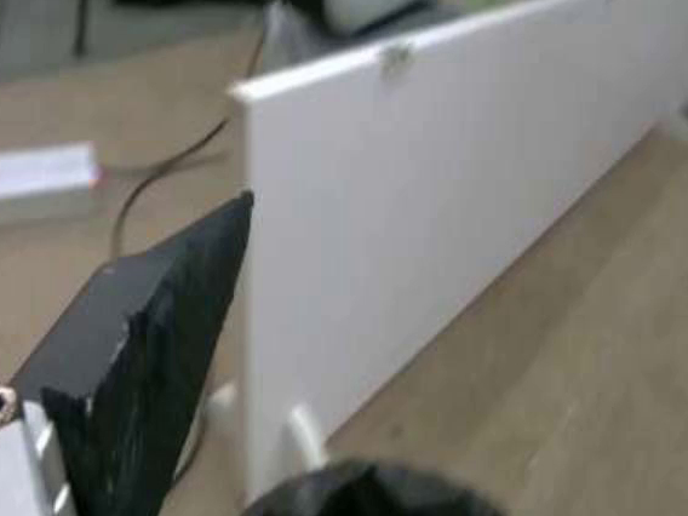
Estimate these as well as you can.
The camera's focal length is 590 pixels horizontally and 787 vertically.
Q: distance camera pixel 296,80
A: Depth: 578 mm.
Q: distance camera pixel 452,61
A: Depth: 756 mm.
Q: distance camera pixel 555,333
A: Depth: 1051 mm.
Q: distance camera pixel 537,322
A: Depth: 1071 mm.
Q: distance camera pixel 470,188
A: Depth: 921 mm.
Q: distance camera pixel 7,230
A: Depth: 1158 mm.
